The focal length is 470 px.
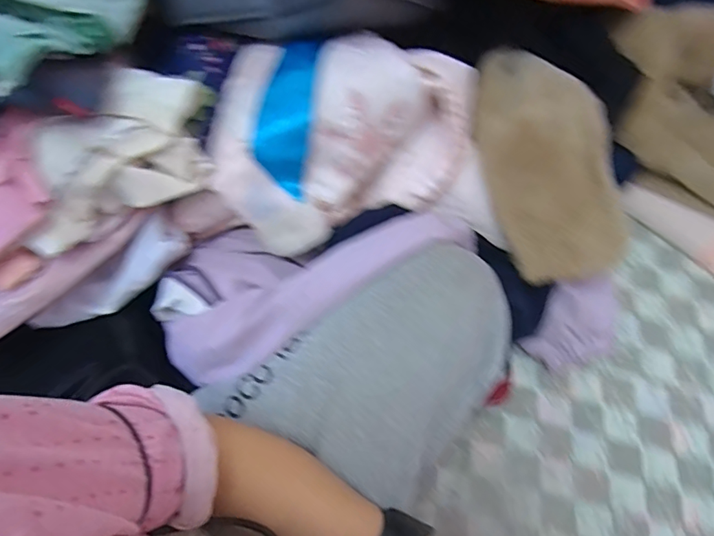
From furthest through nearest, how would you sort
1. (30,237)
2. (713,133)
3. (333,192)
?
(713,133)
(333,192)
(30,237)

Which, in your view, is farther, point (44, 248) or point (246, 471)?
point (44, 248)

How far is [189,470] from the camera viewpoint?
0.294 meters

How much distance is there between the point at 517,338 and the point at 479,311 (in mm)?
165

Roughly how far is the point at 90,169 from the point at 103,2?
5.82 inches

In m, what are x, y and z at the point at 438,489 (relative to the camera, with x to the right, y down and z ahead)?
(0.091, 0.249, 0.532)

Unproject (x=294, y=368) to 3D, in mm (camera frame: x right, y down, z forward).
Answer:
(-57, 91, 431)

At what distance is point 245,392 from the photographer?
42.8 centimetres

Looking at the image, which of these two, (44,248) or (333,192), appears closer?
(44,248)

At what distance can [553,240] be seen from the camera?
0.496 meters

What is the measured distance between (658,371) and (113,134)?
641mm

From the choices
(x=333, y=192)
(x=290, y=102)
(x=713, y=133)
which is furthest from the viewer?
(x=713, y=133)

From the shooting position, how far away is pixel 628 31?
57.2 cm

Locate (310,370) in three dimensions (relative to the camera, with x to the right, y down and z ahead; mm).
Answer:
(-42, 92, 425)

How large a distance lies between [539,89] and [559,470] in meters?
0.425

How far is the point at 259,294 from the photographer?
46.6cm

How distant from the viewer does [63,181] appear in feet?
1.255

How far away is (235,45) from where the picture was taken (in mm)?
526

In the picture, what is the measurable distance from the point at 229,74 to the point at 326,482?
0.411 metres

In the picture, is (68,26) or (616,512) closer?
(68,26)

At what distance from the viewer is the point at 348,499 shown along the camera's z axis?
36.7 centimetres

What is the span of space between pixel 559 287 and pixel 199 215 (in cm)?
39.9

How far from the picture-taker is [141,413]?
0.299 metres
